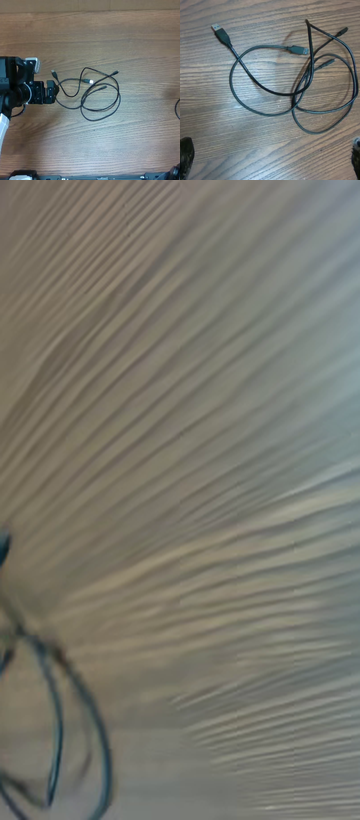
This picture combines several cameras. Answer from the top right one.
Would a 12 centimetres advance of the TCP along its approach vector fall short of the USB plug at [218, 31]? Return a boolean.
True
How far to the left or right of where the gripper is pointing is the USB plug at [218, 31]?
9.7 centimetres to the left.
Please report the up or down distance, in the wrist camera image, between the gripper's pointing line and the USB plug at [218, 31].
4.1 centimetres up.
